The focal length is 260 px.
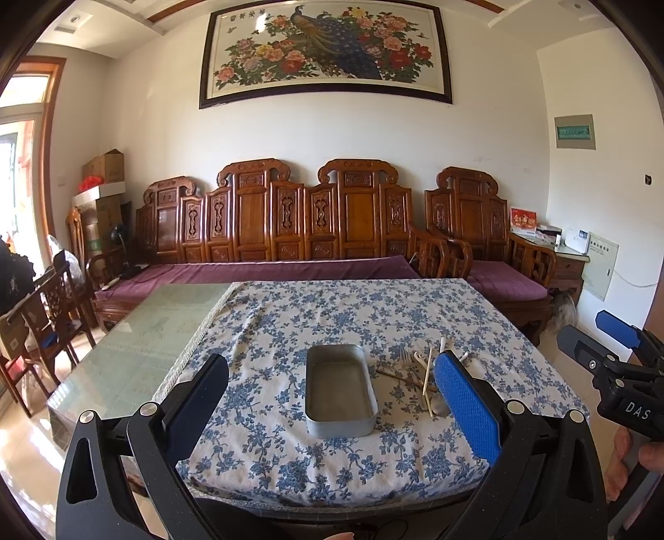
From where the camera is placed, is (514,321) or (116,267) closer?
(514,321)

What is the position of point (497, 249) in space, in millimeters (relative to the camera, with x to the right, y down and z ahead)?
(1229, -246, 1594)

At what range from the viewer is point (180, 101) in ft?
4.33

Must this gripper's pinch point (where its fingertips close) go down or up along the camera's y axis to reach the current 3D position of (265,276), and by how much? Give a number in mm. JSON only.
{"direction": "up", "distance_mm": 72}

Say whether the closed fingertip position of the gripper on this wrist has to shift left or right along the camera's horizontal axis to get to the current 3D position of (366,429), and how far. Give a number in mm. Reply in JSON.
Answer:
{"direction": "right", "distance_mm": 58}

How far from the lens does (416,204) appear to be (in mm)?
1634

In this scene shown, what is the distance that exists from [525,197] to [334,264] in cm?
166.9

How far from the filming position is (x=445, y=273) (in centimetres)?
110.3

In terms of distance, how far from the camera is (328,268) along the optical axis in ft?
4.82

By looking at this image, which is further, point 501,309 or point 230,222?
point 230,222

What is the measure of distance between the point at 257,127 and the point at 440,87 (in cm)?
133.0

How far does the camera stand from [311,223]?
1.60 metres

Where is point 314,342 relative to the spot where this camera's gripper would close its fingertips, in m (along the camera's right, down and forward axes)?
(-0.045, 0.120, 0.516)

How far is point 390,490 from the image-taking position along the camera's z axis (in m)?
0.28

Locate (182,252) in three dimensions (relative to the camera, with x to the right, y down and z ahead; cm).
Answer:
(-108.9, -22.1, 162.7)

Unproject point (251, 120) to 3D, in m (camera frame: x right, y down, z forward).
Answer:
(-0.547, -1.110, 1.430)

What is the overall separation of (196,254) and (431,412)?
1737mm

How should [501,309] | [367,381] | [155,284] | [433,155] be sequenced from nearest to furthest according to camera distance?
[367,381], [501,309], [155,284], [433,155]

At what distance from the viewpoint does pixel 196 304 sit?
83.1 centimetres

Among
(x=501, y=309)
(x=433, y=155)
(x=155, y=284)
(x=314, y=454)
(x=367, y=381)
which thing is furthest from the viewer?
(x=433, y=155)

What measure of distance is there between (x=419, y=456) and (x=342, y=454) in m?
0.13

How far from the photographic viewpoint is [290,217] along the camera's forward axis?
1.60 meters

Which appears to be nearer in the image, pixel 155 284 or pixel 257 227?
pixel 155 284

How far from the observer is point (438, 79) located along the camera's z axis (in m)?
1.27

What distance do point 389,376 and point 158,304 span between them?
2.824 feet

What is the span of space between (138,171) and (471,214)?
2616 mm

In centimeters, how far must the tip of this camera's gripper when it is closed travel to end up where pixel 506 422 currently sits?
9.2
